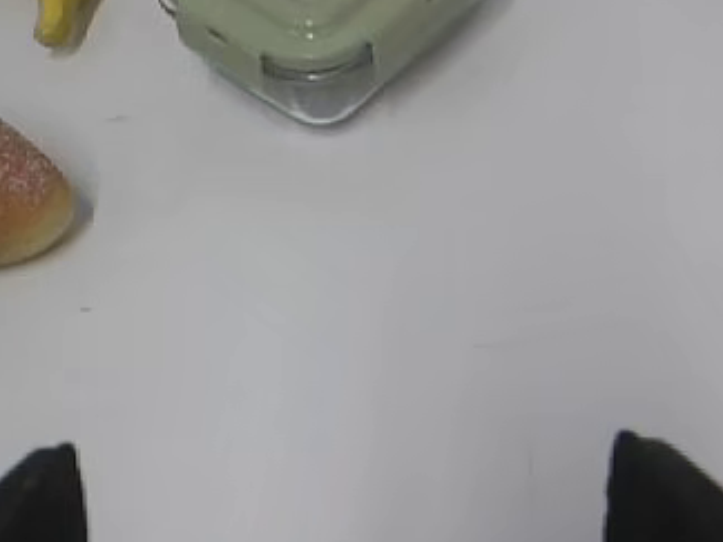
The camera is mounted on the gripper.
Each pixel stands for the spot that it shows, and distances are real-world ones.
The distance separating point (587,447) and point (396,268) is roughly 99 millimeters.
The distance between the lens and point (255,277) is 413 millimeters.
The range from the camera to point (489,257) is 411 millimeters.
Point (349,378) is at a depth of 384 millimeters.
Point (257,369) sits 389 millimeters from the camera.
Measured from the camera, point (587,447) is 362 millimeters away.
